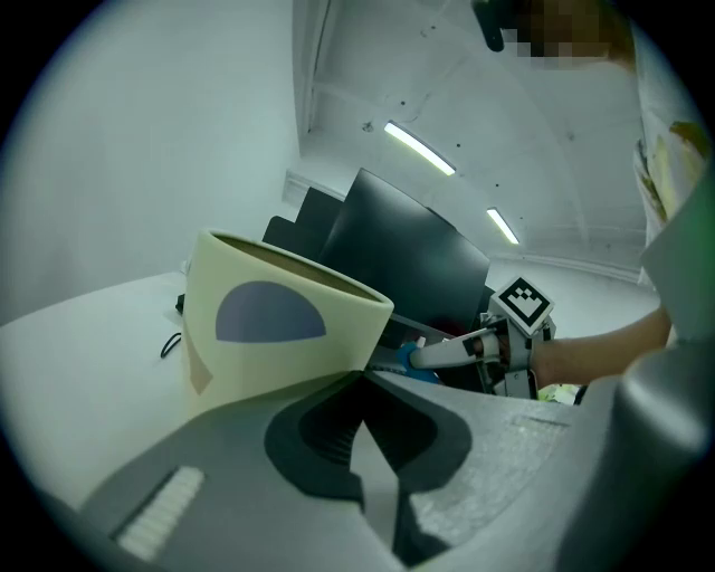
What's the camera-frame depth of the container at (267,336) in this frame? 6.9 centimetres
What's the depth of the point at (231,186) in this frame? 117.3 centimetres
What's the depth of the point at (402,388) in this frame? 7.7 centimetres
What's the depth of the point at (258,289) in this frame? 6.5 centimetres
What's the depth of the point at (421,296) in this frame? 43.6 centimetres
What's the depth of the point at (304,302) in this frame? 7.1 centimetres
